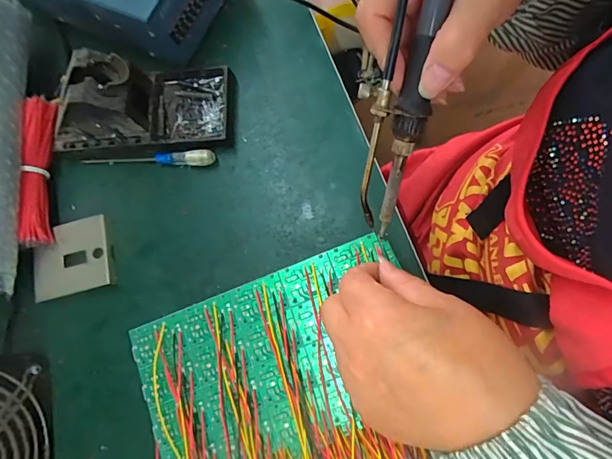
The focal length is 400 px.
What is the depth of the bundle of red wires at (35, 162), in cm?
35.2
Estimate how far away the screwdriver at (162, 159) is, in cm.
35.9
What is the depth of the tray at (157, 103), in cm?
34.4
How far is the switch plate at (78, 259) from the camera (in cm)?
34.2
